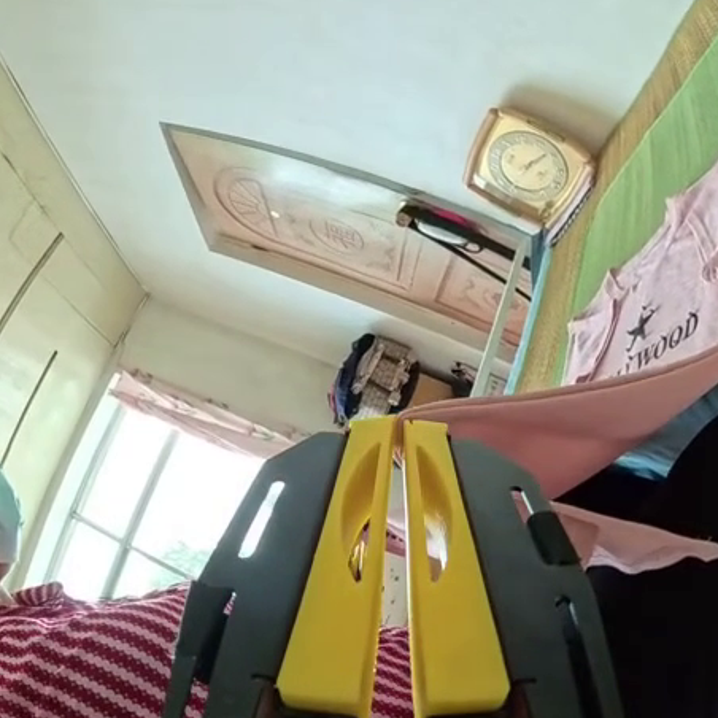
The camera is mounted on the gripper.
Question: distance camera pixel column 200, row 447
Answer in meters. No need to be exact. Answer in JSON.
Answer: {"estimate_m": 3.26}

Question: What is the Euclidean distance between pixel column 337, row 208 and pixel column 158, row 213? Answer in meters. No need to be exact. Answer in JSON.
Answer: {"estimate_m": 1.16}

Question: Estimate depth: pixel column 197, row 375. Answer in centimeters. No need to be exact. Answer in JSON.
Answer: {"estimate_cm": 319}

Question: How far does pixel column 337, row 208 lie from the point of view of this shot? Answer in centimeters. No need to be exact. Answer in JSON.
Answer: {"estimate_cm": 187}

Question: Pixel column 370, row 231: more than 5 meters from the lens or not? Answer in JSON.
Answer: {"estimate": false}

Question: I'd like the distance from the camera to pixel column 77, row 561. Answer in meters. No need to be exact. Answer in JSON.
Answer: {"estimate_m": 2.95}

